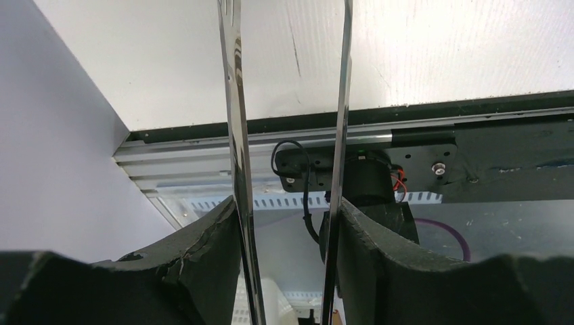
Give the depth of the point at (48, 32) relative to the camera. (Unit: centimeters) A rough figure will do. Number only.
29
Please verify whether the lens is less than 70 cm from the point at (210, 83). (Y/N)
Y
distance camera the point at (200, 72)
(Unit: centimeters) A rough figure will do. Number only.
27
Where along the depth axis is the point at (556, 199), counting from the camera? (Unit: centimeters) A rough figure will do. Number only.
36
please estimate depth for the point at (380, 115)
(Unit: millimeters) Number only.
300
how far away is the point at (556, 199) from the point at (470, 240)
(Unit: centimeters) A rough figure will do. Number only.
13
